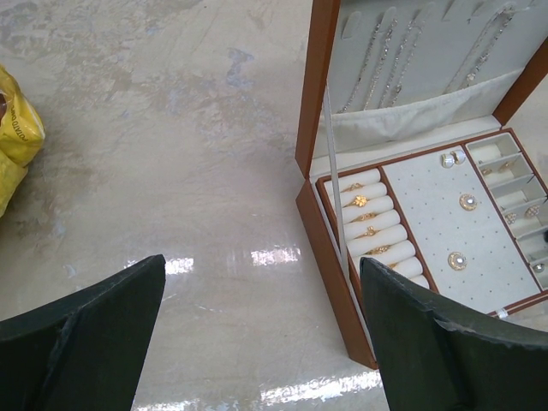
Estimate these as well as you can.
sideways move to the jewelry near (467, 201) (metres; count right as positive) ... 0.189
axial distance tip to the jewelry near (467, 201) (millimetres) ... 135
